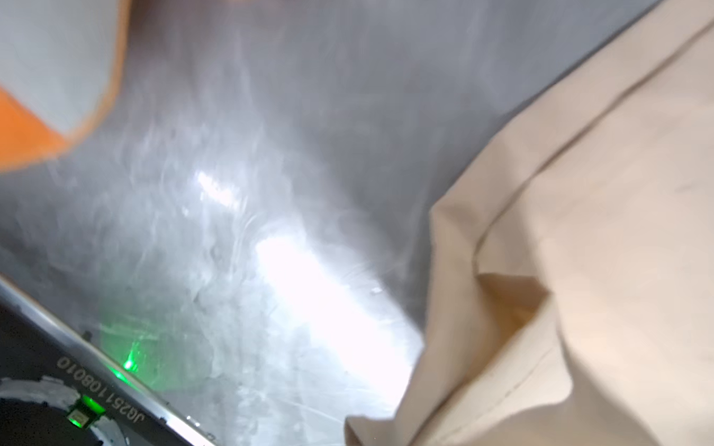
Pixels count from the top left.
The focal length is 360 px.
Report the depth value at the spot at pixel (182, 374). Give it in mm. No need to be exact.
177 millimeters
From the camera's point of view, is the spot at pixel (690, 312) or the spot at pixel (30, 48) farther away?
the spot at pixel (690, 312)
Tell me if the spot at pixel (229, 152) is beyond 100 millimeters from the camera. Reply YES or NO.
YES
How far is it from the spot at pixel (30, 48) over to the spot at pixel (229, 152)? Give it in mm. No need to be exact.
66 millimeters
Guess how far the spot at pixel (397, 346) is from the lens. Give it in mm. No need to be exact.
174 millimeters
